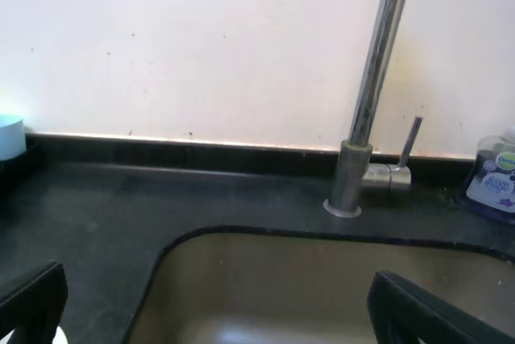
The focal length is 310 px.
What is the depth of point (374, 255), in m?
0.37
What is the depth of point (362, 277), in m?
0.38
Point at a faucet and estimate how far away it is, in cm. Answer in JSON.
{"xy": [359, 173], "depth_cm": 37.9}
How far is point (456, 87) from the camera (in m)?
0.43
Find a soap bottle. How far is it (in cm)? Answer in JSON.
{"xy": [495, 187], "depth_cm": 40.2}
